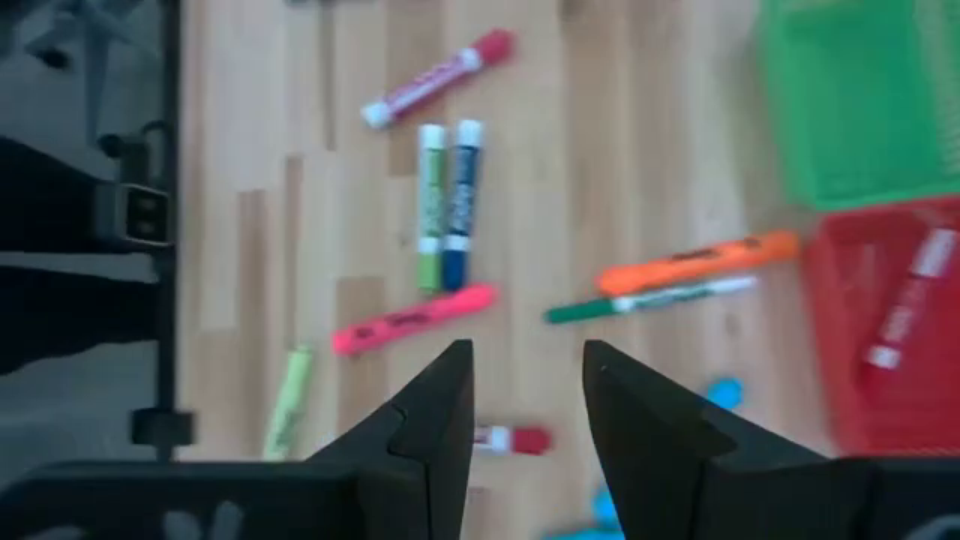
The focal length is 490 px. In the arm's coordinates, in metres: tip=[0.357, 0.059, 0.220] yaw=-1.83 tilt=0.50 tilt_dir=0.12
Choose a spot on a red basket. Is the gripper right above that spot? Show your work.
Red basket: pixel (897, 420)
Spot straight below the gripper: (564, 334)
Error right in the image ≈ 0.198 m
Error up in the image ≈ -0.051 m
Image right, in the arm's axes = (cos(yaw), sin(yaw)) = (cos(-1.83), sin(-1.83)) = (-0.256, -0.967)
Image up, in the arm's axes = (-sin(yaw), cos(yaw)) = (0.967, -0.256)
Move = error right × image right + error up × image up = 0.198 × (-0.256, -0.967) + (-0.051) × (0.967, -0.256) = (-0.100, -0.178) m
Goal = tip + move = (0.357, 0.059) + (-0.100, -0.178) = (0.257, -0.119) m
Distance to move = √((-0.100)² + (-0.178)²) = 0.204 m
Lined up (within 0.02 m)? 0.204 ≥ 0.02, so no
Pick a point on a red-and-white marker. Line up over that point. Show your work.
Red-and-white marker: pixel (498, 440)
Spot straight below the gripper: (564, 334)
Error right in the image ≈ -0.044 m
Error up in the image ≈ -0.071 m
Image right, in the arm's axes = (cos(yaw), sin(yaw)) = (cos(-1.83), sin(-1.83)) = (-0.256, -0.967)
Image up, in the arm's axes = (-sin(yaw), cos(yaw)) = (0.967, -0.256)
Move = error right × image right + error up × image up = -0.044 × (-0.256, -0.967) + (-0.071) × (0.967, -0.256) = (-0.057, 0.061) m
Goal = tip + move = (0.357, 0.059) + (-0.057, 0.061) = (0.300, 0.120) m
Distance to move = √((-0.057)² + 0.061²) = 0.083 m
Lined up already (within 0.02 m)? 0.083 ≥ 0.02, so no
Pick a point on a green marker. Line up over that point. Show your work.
Green marker: pixel (665, 297)
Spot straight below the gripper: (564, 334)
Error right in the image ≈ 0.065 m
Error up in the image ≈ 0.023 m
Image right, in the arm's axes = (cos(yaw), sin(yaw)) = (cos(-1.83), sin(-1.83)) = (-0.256, -0.967)
Image up, in the arm's axes = (-sin(yaw), cos(yaw)) = (0.967, -0.256)
Move = error right × image right + error up × image up = 0.065 × (-0.256, -0.967) + 0.023 × (0.967, -0.256) = (0.006, -0.069) m
Goal = tip + move = (0.357, 0.059) + (0.006, -0.069) = (0.363, -0.010) m
Distance to move = √(0.006² + (-0.069)²) = 0.069 m
Lined up already (within 0.02 m)? 0.069 ≥ 0.02, so no
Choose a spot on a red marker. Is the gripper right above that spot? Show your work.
Red marker: pixel (491, 47)
Spot straight below the gripper: (564, 334)
Error right in the image ≈ -0.048 m
Error up in the image ≈ 0.203 m
Image right, in the arm's axes = (cos(yaw), sin(yaw)) = (cos(-1.83), sin(-1.83)) = (-0.256, -0.967)
Image up, in the arm's axes = (-sin(yaw), cos(yaw)) = (0.967, -0.256)
Move = error right × image right + error up × image up = -0.048 × (-0.256, -0.967) + 0.203 × (0.967, -0.256) = (0.209, -0.006) m
Goal = tip + move = (0.357, 0.059) + (0.209, -0.006) = (0.566, 0.053) m
Distance to move = √(0.209² + (-0.006)²) = 0.209 m
Lined up (within 0.02 m)? 0.209 ≥ 0.02, so no
